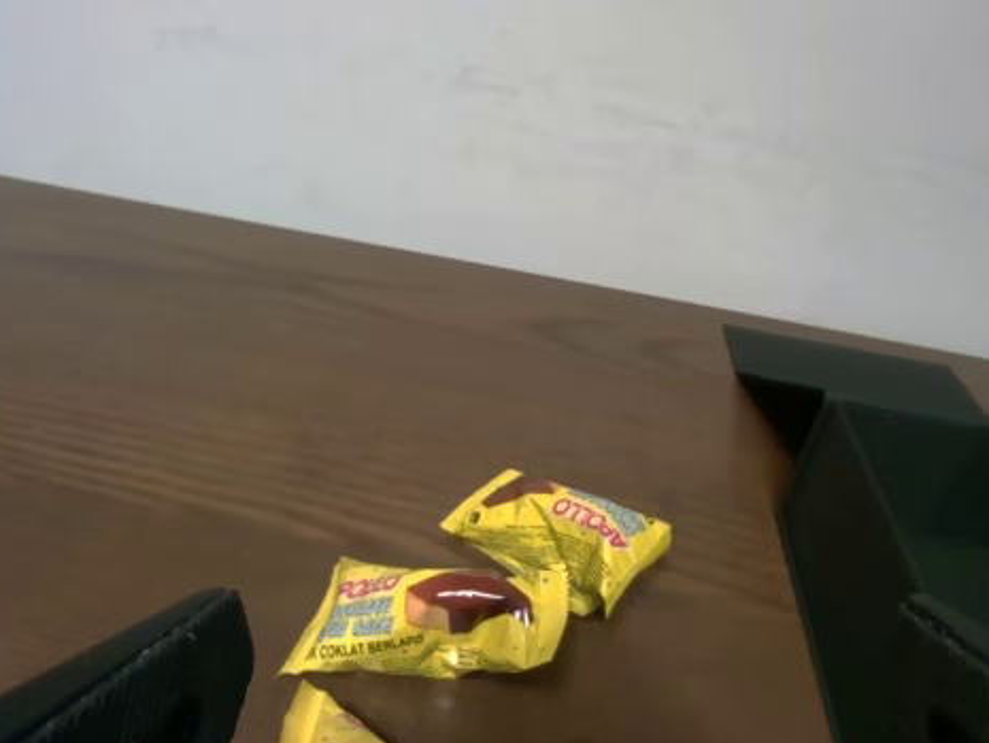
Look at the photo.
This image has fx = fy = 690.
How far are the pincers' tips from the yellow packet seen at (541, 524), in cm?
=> 21.2
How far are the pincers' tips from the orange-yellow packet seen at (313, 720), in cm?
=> 16.0
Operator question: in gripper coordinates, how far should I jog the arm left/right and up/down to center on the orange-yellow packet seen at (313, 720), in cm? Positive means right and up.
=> [-7.7, -11.8]
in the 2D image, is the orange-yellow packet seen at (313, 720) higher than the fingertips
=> no
